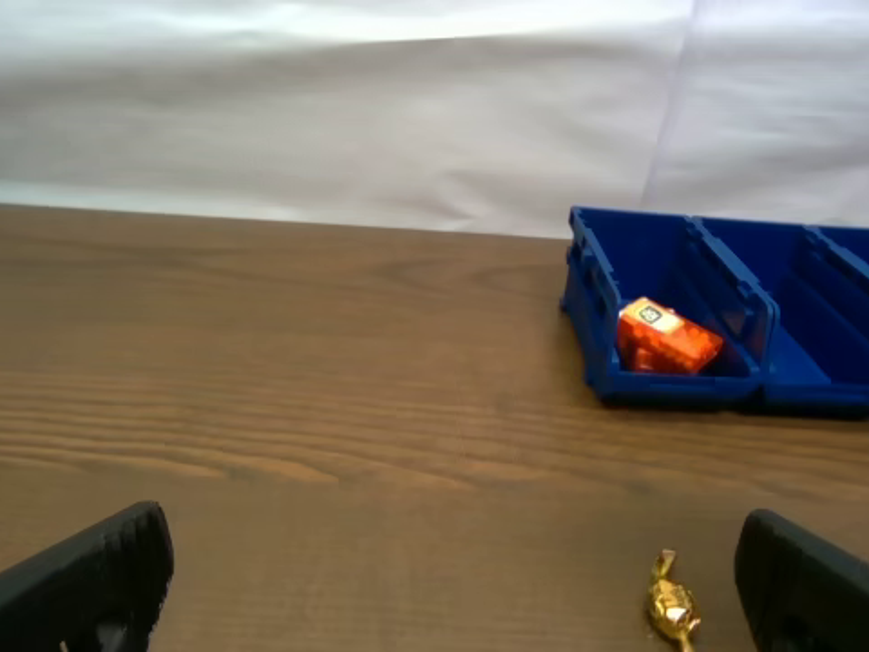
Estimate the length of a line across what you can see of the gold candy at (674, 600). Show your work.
Physical size: about 2.2 cm
Opposite edges: (647, 610), (692, 595)
Apparent size = sqrt((692 - 647)^2 + (610 - 595)^2) = 47 px
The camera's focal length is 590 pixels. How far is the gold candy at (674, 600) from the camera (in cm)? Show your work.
Distance = focal length * physical size / apparent size = 590 * 2.2 / 47 = 27.6 cm
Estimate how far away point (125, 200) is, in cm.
58.7
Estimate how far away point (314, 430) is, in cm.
35.1
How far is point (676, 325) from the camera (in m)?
0.388
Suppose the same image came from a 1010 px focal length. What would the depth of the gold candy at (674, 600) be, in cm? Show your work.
Distance = focal length * physical size / apparent size = 1010 * 2.2 / 47 = 47.3 cm
